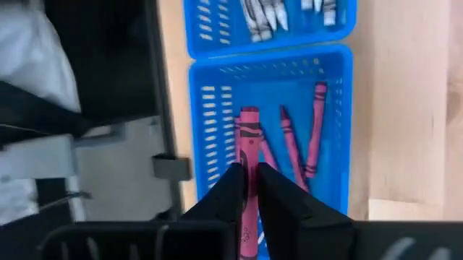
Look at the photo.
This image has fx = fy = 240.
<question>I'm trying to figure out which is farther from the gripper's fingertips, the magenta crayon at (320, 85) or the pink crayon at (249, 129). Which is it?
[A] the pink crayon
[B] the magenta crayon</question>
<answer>B</answer>
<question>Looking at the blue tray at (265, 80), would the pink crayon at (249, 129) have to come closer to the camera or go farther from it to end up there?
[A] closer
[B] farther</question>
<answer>B</answer>
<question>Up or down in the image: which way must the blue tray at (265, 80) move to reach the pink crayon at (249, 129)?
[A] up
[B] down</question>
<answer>B</answer>
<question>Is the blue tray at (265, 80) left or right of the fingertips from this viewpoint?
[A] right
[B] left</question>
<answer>A</answer>
